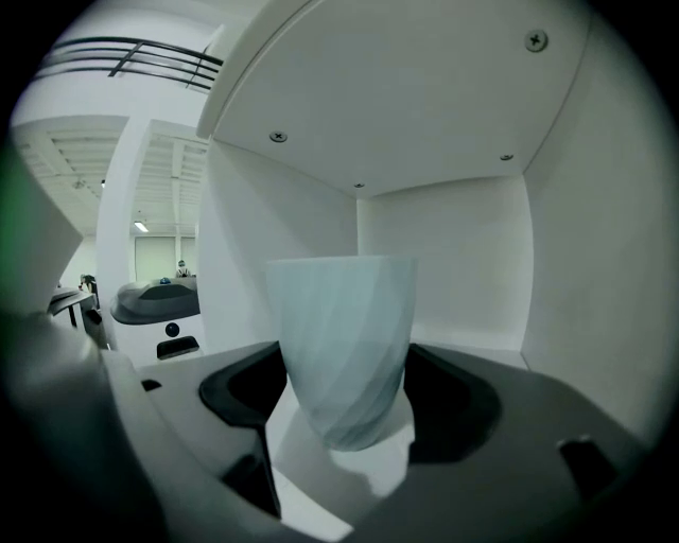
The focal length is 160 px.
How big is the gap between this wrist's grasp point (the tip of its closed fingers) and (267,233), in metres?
0.110

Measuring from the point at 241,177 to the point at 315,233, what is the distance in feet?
0.330

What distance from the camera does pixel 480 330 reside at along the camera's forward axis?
0.167 m

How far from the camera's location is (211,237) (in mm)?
101

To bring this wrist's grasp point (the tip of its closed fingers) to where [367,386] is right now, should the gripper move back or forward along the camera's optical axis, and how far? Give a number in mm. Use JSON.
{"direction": "back", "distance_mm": 49}

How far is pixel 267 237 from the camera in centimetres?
14.0

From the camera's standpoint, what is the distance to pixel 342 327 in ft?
0.174

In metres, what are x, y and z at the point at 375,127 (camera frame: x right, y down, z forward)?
(0.026, -0.111, 0.102)

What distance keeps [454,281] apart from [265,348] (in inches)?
8.79

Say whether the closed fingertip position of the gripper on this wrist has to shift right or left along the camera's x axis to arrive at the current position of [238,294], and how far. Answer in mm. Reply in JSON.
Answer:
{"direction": "left", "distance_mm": 79}

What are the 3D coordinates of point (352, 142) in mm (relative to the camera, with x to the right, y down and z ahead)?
(9, -111, 121)

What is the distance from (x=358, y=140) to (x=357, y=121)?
0.023 m

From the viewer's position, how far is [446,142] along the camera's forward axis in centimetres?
10.6

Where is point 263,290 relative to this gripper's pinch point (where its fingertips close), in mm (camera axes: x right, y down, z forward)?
(-65, -33, 32)

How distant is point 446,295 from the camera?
19.6 centimetres

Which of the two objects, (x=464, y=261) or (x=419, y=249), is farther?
(x=419, y=249)

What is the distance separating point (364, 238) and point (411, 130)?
0.176m

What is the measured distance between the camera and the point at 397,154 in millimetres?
135

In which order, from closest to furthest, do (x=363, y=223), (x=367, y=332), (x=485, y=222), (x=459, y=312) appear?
(x=367, y=332) < (x=485, y=222) < (x=459, y=312) < (x=363, y=223)

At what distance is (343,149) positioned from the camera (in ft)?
0.427

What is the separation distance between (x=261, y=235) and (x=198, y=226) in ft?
0.173

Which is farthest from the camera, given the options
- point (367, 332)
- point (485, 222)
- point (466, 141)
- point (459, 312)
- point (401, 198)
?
point (401, 198)

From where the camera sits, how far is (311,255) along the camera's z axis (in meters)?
0.186

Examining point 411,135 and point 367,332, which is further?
point 411,135

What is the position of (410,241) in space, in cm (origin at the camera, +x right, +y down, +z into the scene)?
(9.9, -3.9, 22.2)

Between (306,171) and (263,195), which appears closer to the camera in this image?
(263,195)

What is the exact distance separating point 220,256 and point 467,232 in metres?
0.266
